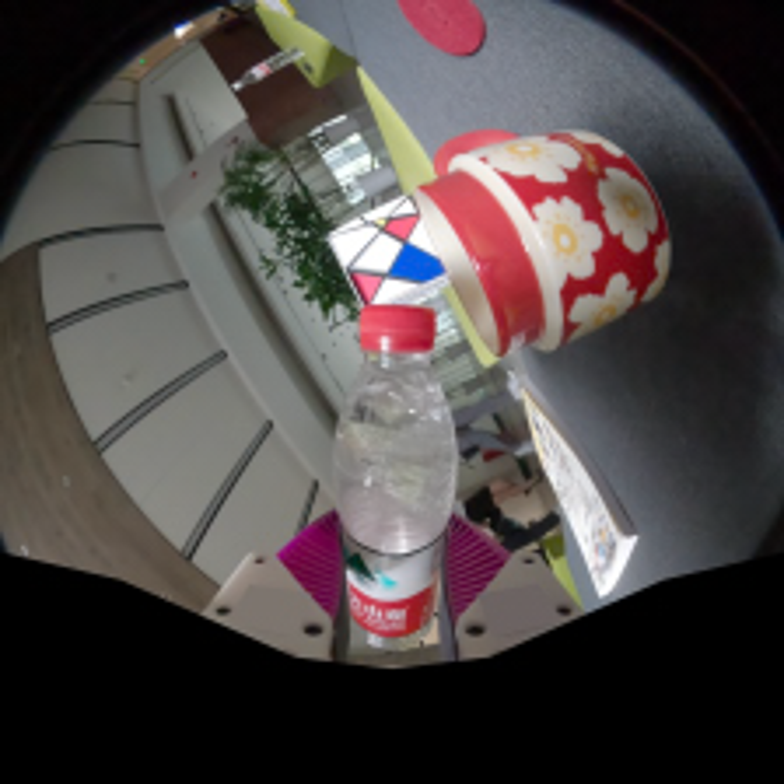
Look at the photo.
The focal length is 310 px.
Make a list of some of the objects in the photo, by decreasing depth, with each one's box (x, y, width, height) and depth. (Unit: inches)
1. colorful geometric box: [329, 196, 119, 108], 23.8 in
2. red floral container: [413, 133, 259, 224], 2.9 in

